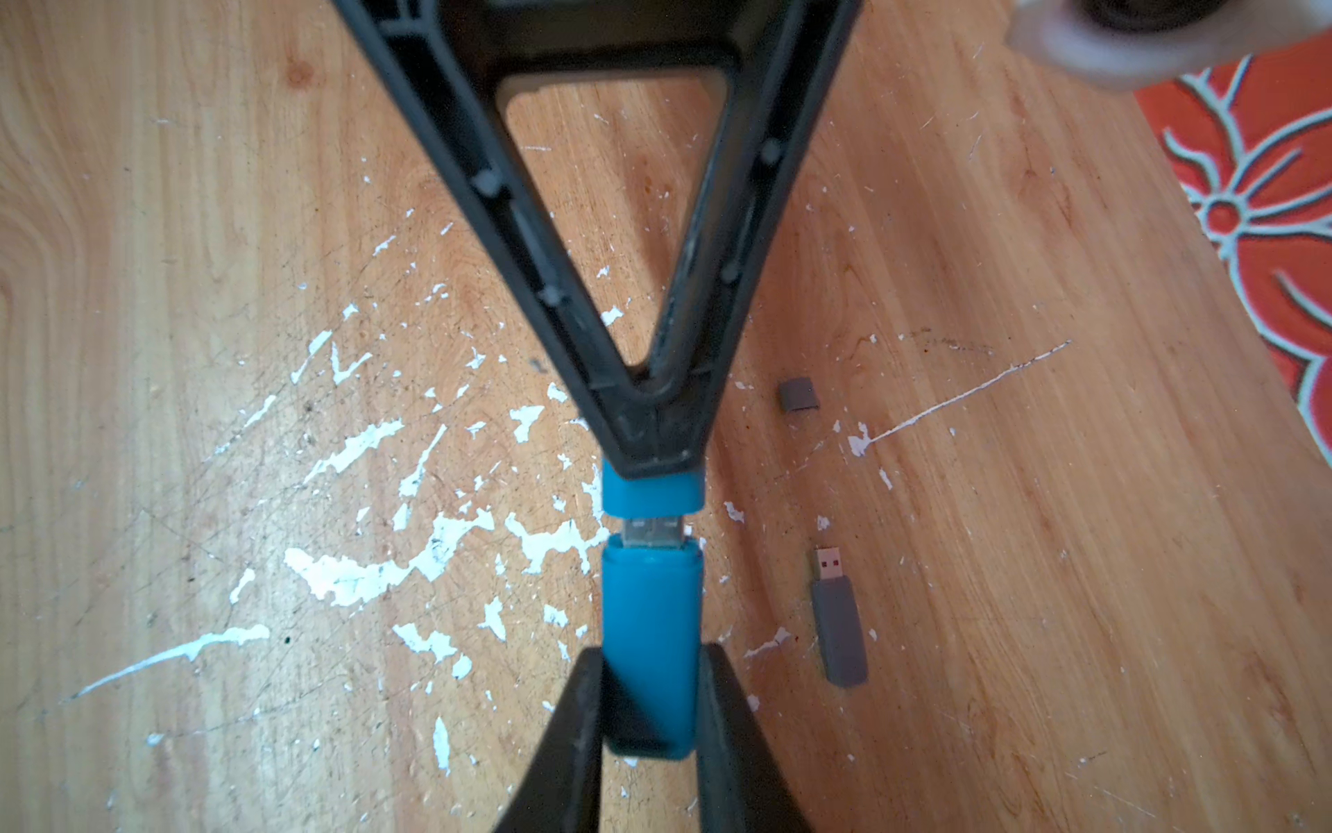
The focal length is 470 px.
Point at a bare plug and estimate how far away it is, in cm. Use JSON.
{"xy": [836, 627], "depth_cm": 20.8}
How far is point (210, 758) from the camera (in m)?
0.151
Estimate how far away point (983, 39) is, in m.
0.361
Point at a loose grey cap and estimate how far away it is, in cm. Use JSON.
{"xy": [799, 396], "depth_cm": 23.7}
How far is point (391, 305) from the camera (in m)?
0.202
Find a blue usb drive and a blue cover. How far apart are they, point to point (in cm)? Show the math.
Blue usb drive: at (650, 634), depth ≈ 9.0 cm
Blue cover: at (652, 493), depth ≈ 9.1 cm
Offset in the image plane ≈ 2.5 cm
Depth offset = 9.1 - 9.0 = 0.1 cm
Total distance = √(offset in the image plane² + depth offset²) = √(2.5² + 0.1²) = 2.5 cm
